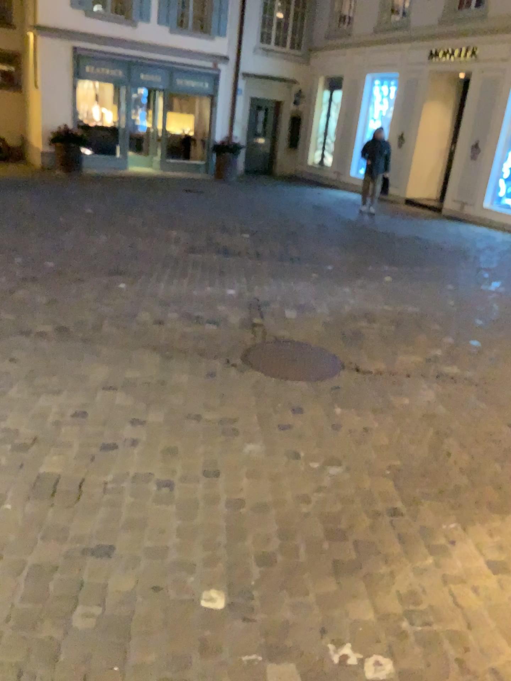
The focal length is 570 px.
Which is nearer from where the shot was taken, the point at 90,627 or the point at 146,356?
the point at 90,627

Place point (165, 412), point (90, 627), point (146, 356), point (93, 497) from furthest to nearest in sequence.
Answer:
1. point (146, 356)
2. point (165, 412)
3. point (93, 497)
4. point (90, 627)

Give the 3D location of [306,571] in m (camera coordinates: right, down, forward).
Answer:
(0.19, 0.88, 2.10)

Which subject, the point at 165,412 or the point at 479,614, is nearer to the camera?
the point at 479,614

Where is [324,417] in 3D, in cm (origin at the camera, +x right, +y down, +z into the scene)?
(40, 49, 328)

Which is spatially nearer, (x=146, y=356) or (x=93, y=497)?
(x=93, y=497)

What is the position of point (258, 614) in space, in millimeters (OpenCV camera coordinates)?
(12, 919, 1865)

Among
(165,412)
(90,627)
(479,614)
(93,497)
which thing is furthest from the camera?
(165,412)

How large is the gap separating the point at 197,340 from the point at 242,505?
1931 mm

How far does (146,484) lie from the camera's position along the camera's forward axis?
2.49 meters

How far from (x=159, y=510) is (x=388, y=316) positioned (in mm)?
3128

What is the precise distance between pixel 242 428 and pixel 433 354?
2008 mm

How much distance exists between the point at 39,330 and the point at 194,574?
2.62 metres

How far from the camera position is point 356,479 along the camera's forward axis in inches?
107

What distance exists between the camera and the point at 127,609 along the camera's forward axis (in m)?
1.84

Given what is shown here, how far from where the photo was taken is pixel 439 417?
3.40 m

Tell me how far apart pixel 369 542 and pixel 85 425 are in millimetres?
1508

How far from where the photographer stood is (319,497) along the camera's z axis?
2.54 meters

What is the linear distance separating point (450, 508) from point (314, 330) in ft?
7.21

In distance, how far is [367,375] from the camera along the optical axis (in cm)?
395

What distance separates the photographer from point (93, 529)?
2.18m

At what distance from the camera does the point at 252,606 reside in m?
1.90

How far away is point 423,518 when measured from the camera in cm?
247
